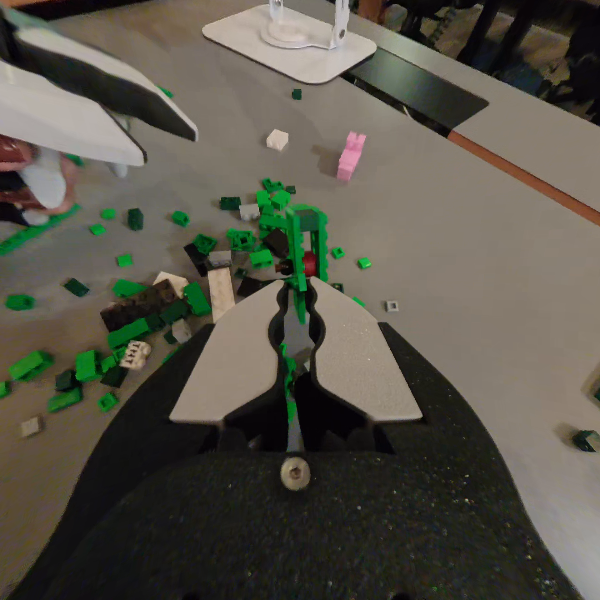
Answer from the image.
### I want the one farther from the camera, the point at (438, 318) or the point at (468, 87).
The point at (468, 87)

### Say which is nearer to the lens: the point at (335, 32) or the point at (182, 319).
The point at (182, 319)

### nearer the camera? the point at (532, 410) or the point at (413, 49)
The point at (532, 410)

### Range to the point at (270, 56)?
~34.5 cm

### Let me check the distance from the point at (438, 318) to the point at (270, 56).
~40.8 cm

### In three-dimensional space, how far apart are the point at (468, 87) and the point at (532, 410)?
~40.8 cm

